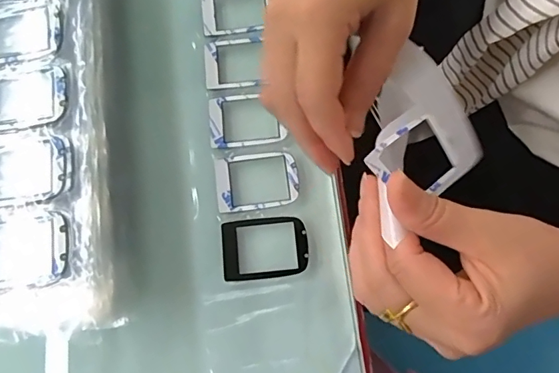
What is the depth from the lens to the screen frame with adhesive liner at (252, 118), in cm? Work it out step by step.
Opposite edges: (210, 131), (286, 131)
True size parallel to the image plane ≈ 4.9 cm
Size in the image = 286 - 210 = 76 px
Focal length ≈ 460 px
Distance from the camera = focal length × true size / size in the image = 460 × 4.9 / 76 = 29.7 cm
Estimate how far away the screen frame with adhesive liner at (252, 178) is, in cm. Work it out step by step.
Opposite edges: (215, 182), (299, 182)
True size parallel to the image plane ≈ 5.2 cm
Size in the image = 299 - 215 = 84 px
Distance from the camera = focal length × true size / size in the image = 460 × 5.2 / 84 = 28.5 cm
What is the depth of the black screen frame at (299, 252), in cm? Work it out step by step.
Opposite edges: (222, 249), (309, 249)
True size parallel to the image plane ≈ 5.2 cm
Size in the image = 309 - 222 = 87 px
Distance from the camera = focal length × true size / size in the image = 460 × 5.2 / 87 = 27.5 cm
